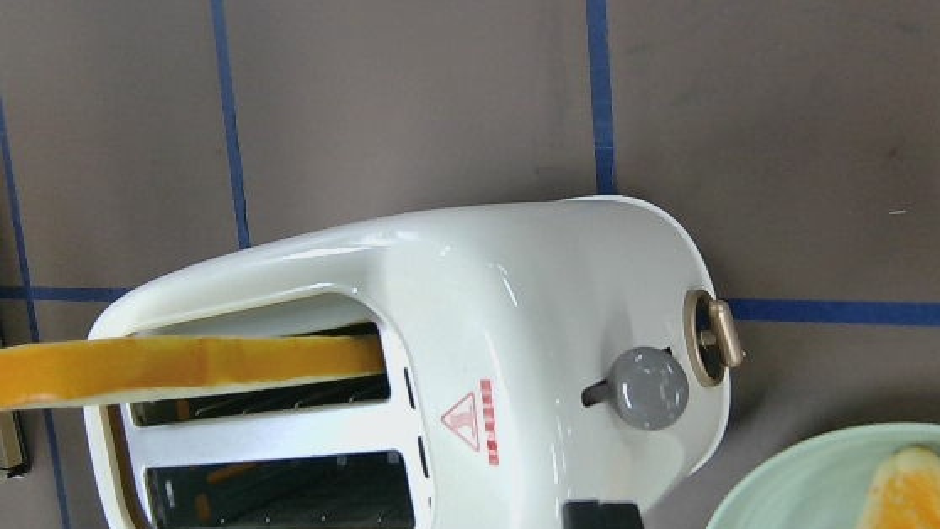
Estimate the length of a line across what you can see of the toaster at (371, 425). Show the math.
True span ≈ 25.9 cm
Opposite edges: (96, 476), (737, 358)
Span in pixels = √((737 − 96)² + (476 − 358)²) = 652 px
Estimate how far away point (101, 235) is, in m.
0.549
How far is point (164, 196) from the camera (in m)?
0.513
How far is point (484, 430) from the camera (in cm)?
22.2
